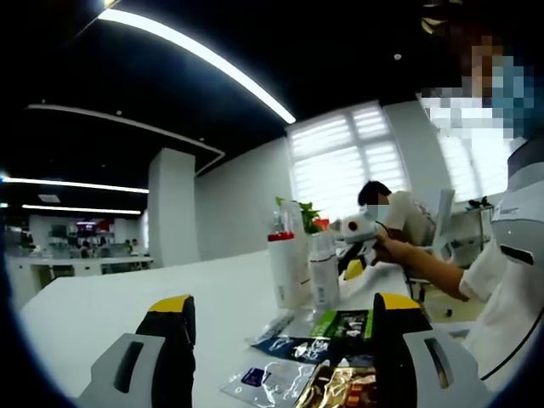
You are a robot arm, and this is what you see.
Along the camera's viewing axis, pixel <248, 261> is 3.3 feet out.
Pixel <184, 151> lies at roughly 9.7 feet from the camera.
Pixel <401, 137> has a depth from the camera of 6.5 feet.
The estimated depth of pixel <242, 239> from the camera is 10.5 feet.
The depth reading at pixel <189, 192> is 9.5 feet.
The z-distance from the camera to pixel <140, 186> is 12.6 feet.
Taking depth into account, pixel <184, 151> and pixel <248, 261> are 9.8 feet apart.
